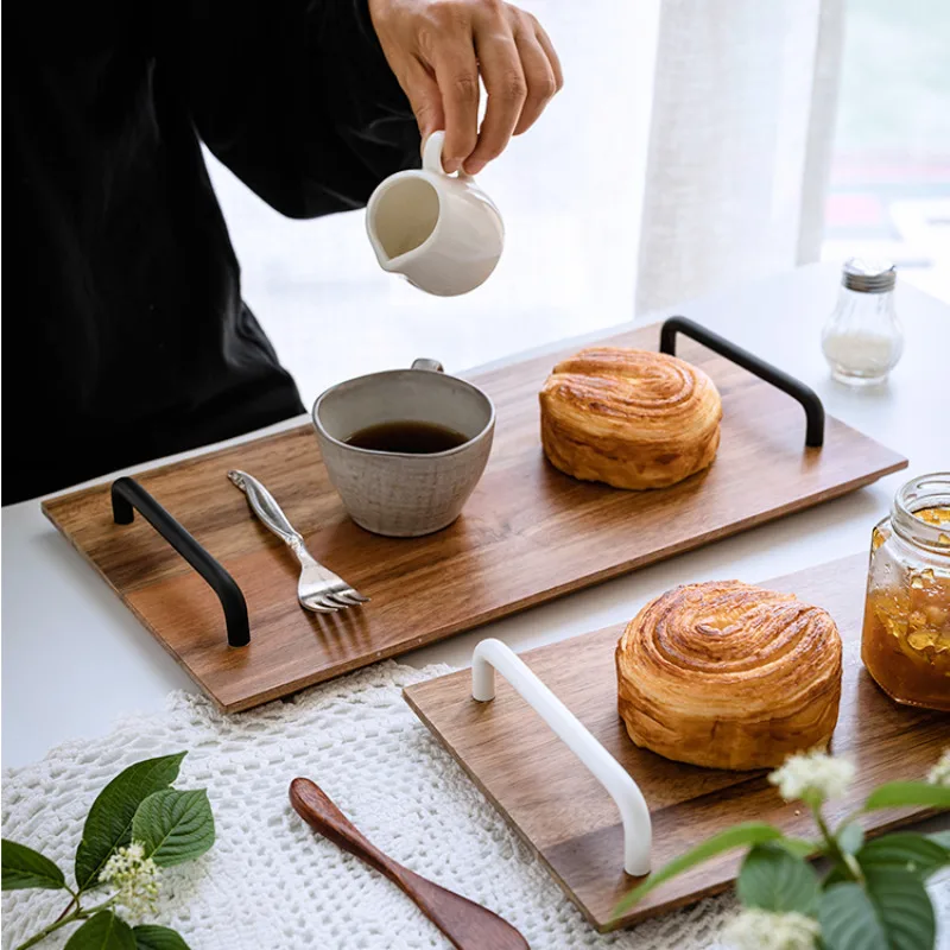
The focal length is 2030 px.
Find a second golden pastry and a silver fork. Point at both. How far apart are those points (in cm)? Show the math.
Second golden pastry: pixel (629, 418), depth ≈ 109.5 cm
Silver fork: pixel (312, 571), depth ≈ 102.7 cm
Gap across the image ≈ 18.3 cm
Depth gap = 109.5 - 102.7 = 6.8 cm
Distance = √(gap across the image² + depth gap²) = √(18.3² + 6.8²) = 19.5 cm
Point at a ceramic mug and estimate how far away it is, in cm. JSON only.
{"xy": [405, 474], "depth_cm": 103.7}
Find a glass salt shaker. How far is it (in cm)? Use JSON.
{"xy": [863, 324], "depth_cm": 123.2}
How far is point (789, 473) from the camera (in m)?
1.108
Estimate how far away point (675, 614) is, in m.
0.914
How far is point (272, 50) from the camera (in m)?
1.257
